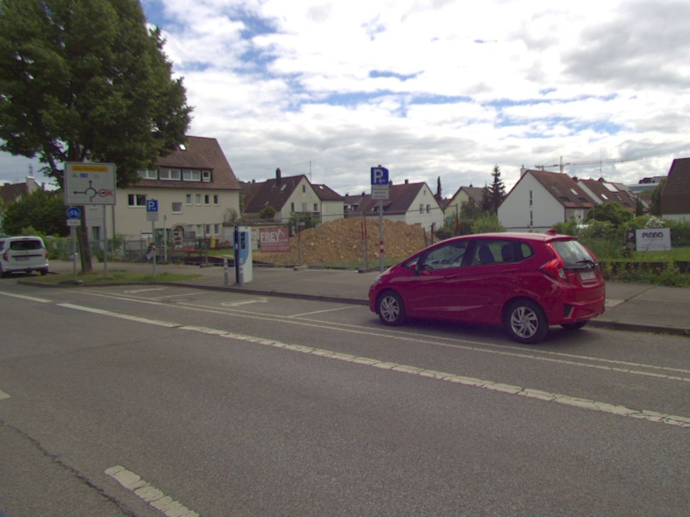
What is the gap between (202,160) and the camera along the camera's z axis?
61.3 meters

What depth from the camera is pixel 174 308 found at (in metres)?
12.4

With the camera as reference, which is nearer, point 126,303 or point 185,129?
point 126,303

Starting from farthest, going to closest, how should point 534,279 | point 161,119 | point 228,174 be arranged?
point 228,174 → point 161,119 → point 534,279

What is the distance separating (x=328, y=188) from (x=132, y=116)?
53.7 metres

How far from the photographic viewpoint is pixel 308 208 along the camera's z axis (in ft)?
232

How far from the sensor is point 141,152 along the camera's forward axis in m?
21.5

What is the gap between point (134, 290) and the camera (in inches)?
674

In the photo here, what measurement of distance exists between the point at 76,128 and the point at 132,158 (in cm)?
206

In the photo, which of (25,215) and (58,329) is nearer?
(58,329)

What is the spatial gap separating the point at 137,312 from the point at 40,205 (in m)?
55.6

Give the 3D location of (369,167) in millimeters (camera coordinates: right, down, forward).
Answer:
(553, -1970, 11931)

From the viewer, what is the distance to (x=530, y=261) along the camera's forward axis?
7.17 m

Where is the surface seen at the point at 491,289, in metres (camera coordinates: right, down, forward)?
(2.10, 0.44, 7.49)

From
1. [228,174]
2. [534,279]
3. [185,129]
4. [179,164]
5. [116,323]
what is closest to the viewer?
[534,279]

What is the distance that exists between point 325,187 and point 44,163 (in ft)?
176

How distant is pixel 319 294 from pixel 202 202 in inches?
1922

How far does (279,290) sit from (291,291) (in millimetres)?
516

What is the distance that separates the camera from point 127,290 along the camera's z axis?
17.1 metres

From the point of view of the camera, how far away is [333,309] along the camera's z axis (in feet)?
36.4

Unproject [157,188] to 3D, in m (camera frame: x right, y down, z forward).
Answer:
(-18.75, -6.89, 56.21)

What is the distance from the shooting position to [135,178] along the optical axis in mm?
23139

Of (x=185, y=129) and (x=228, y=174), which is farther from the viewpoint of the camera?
(x=228, y=174)
